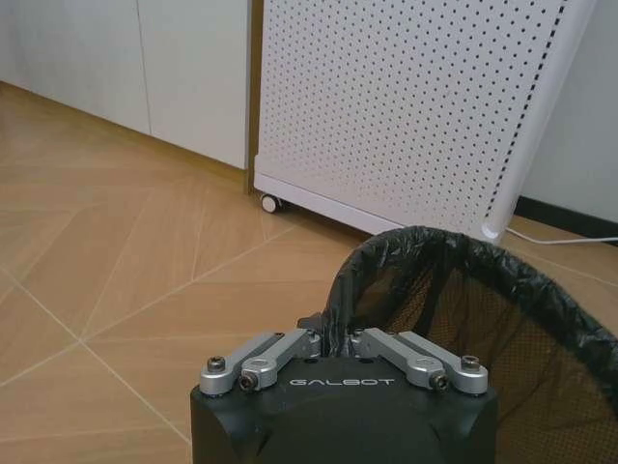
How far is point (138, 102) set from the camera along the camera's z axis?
1.152 metres

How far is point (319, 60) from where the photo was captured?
2.381ft

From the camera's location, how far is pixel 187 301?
2.120 feet

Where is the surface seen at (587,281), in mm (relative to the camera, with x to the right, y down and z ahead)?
(614, 97, 834)

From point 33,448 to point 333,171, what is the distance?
2.082 ft

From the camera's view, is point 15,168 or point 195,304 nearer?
point 195,304

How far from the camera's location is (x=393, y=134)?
69.2 cm

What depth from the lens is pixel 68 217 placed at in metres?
0.846

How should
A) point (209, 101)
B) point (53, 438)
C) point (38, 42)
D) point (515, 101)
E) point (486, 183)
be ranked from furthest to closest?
point (38, 42) > point (209, 101) > point (486, 183) > point (515, 101) > point (53, 438)

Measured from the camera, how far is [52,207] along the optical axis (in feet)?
2.896

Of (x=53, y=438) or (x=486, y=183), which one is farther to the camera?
(x=486, y=183)

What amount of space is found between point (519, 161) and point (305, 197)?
43.2 centimetres

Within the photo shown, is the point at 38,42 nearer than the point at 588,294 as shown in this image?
No

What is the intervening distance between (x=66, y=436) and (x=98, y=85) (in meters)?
1.168

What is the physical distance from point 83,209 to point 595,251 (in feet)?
4.130

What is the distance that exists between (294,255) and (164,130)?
0.623 metres

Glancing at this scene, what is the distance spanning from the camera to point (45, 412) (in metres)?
0.451

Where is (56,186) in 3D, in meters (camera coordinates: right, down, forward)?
(-0.655, -0.135, 0.983)

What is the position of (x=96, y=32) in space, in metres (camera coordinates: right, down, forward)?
(-0.645, -0.622, 1.146)

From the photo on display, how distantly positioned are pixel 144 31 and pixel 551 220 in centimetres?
123.4

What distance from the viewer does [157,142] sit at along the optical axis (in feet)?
4.051

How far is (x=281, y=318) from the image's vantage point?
0.633m

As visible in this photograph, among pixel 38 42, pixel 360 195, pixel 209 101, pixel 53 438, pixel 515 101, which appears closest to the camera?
pixel 53 438
